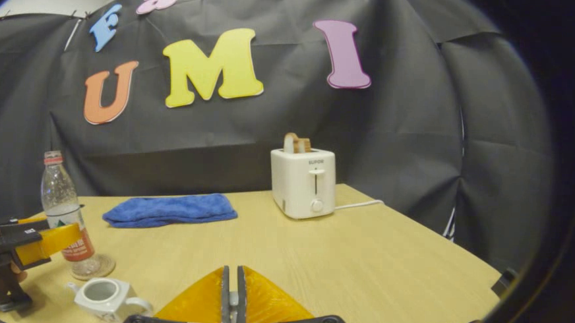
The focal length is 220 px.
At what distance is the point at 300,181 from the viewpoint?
0.455 metres

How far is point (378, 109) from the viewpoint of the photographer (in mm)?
630

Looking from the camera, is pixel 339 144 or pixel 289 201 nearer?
pixel 289 201

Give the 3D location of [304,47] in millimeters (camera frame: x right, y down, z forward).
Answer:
(84, -438, 630)

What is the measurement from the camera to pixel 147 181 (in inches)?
25.85

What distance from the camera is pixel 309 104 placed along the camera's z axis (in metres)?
0.653

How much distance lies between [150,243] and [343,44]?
0.824m

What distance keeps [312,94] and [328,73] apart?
99mm

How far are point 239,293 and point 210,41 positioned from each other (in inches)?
33.75

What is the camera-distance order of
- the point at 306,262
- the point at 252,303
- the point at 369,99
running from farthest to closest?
1. the point at 369,99
2. the point at 306,262
3. the point at 252,303

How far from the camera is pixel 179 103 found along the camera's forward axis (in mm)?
658

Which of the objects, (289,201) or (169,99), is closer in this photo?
(289,201)

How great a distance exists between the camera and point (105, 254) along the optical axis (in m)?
0.253

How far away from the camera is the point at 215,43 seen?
65.0 cm

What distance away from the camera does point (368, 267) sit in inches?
10.52

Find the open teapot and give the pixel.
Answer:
(105, 296)

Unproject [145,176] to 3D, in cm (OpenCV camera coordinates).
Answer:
(-51.7, 6.0, 65.3)
